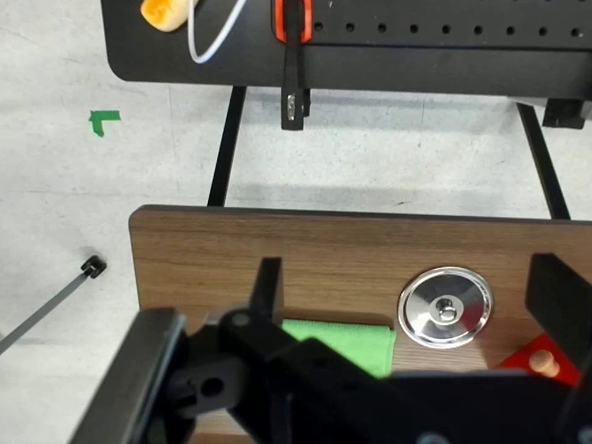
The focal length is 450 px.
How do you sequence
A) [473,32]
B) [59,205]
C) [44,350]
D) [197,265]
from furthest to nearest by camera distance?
[44,350] > [59,205] > [197,265] > [473,32]

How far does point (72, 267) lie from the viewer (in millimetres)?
1352

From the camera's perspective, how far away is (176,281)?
1.574ft

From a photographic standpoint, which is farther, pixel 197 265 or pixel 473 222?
pixel 197 265

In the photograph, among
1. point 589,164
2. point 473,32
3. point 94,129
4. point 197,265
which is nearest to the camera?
point 473,32

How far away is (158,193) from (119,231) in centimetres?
16.4

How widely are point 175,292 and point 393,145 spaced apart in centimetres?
81.0

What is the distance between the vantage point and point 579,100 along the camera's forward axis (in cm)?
38.2

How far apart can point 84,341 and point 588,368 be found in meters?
1.570

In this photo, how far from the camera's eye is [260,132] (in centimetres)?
117.7

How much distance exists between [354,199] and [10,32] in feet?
3.020

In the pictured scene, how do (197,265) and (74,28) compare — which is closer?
(197,265)

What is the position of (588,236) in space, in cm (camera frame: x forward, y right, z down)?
(41.7, 28.3, 1.4)

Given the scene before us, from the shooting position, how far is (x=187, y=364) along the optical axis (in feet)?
0.357

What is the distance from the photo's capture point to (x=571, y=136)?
1.062 metres

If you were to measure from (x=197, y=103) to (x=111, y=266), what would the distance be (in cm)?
53.8

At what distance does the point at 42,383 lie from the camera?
153.0cm

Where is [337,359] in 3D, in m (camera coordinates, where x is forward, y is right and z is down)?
(0.094, 0.009, 0.029)

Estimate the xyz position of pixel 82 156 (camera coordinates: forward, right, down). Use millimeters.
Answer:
(1229, -551, -169)

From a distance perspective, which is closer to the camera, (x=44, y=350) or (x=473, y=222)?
(x=473, y=222)

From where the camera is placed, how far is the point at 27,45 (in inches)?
44.84

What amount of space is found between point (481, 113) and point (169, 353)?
114.4 cm

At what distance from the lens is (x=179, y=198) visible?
1.244 meters
